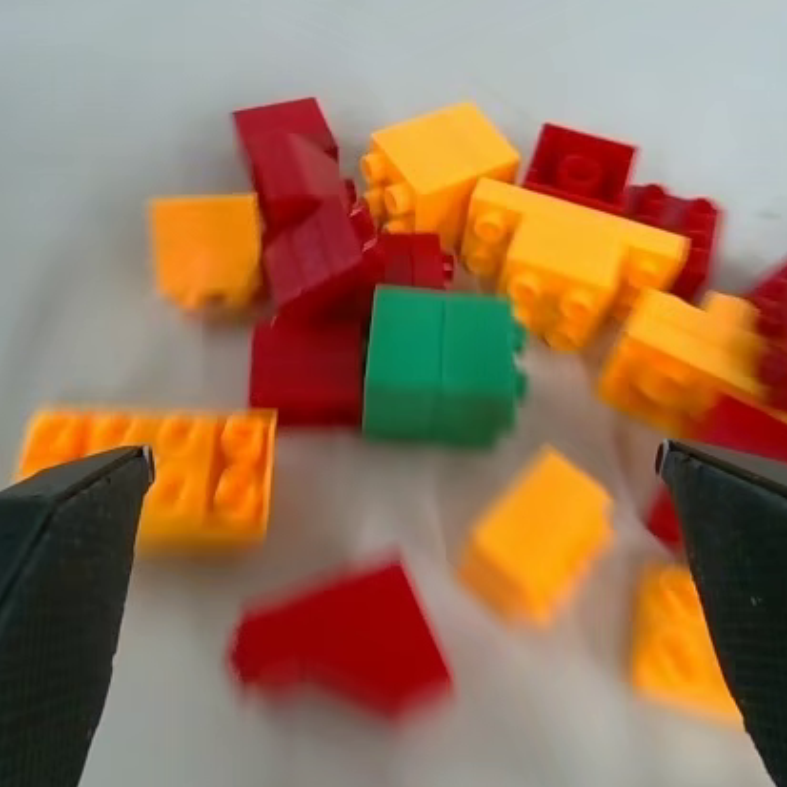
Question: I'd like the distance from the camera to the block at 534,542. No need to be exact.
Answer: About 6 inches

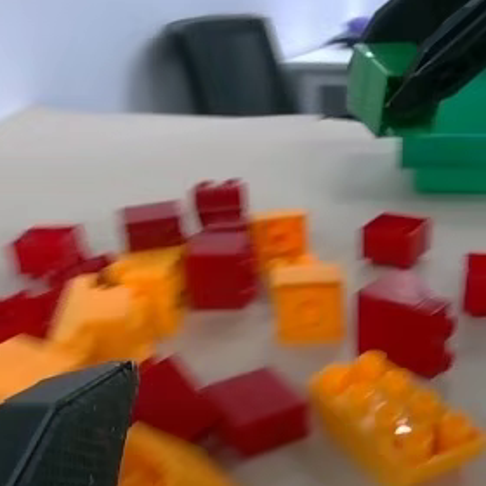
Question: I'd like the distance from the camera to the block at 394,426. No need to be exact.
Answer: About 9 inches

